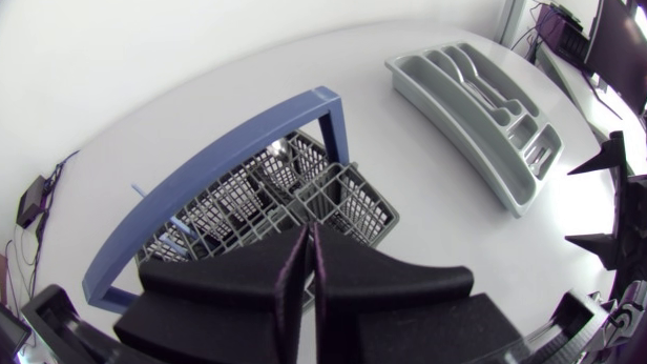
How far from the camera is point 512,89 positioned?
38.7 centimetres

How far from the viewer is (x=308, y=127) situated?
39.5 cm

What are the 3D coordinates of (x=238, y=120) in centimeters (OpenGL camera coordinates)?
(-15.8, 11.4, -41.5)

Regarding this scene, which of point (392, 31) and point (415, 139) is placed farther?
point (392, 31)

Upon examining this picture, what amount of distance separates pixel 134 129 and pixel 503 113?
0.805 m

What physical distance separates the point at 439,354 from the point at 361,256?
0.126 feet

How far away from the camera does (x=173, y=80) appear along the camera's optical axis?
490 millimetres

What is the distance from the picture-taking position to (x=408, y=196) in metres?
0.323

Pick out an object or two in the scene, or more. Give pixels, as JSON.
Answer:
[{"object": "blue handle", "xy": [252, 137]}]

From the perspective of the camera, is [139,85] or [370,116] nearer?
[370,116]

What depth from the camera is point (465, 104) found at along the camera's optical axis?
358 millimetres

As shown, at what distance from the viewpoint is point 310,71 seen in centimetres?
47.6

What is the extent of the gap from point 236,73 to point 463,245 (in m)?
0.569

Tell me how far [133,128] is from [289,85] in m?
0.404

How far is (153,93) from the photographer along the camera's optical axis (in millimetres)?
484

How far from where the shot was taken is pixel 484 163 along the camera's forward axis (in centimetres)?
29.2

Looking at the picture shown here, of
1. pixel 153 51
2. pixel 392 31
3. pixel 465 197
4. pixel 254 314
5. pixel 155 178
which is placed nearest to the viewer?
pixel 254 314

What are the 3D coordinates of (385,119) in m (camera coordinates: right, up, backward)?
(0.110, 0.108, -0.395)
